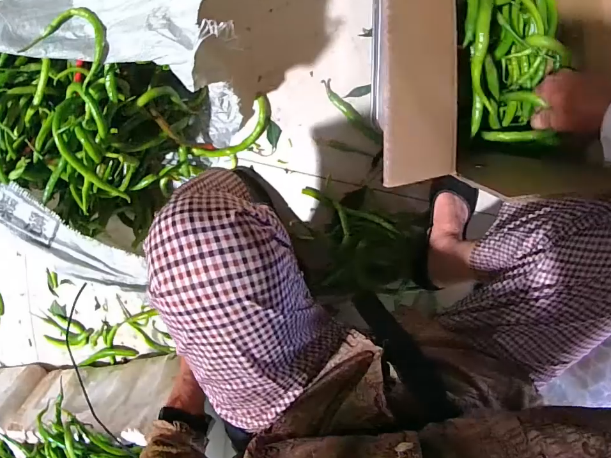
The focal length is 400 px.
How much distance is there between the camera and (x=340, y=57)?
23.74 inches

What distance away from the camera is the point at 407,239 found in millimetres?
689

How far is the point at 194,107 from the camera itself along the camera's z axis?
0.604 meters

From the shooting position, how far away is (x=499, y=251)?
45.7cm

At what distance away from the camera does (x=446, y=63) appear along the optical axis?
0.306 m

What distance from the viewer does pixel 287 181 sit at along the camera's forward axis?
0.666m

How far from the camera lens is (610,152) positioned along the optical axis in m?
0.264

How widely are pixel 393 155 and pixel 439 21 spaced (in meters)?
0.130

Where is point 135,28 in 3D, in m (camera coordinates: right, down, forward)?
(-0.205, -0.219, 0.380)

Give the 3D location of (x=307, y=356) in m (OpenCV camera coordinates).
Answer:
(-0.001, 0.122, 0.366)

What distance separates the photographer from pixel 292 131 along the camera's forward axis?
0.646 metres

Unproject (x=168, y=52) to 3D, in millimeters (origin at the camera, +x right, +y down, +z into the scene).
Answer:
(-157, -186, 384)

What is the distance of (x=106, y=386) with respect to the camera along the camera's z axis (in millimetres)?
684

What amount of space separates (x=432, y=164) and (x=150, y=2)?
0.360 meters
